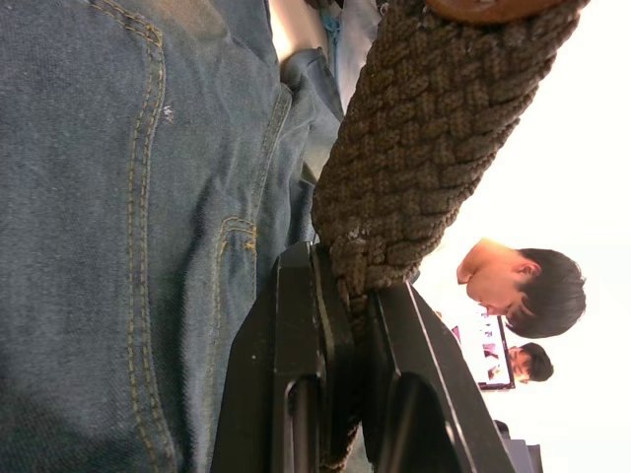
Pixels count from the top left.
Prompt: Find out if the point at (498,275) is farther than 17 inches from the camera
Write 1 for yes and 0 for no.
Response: 1

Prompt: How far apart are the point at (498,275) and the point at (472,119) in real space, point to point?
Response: 36.6 inches

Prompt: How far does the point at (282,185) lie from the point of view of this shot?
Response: 9.0 inches

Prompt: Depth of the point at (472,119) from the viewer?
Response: 2.4 inches

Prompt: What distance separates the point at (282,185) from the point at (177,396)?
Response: 5.1 inches

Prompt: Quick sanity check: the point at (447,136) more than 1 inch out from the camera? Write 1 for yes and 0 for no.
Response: 1

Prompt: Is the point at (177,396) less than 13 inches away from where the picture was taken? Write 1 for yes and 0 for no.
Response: 1

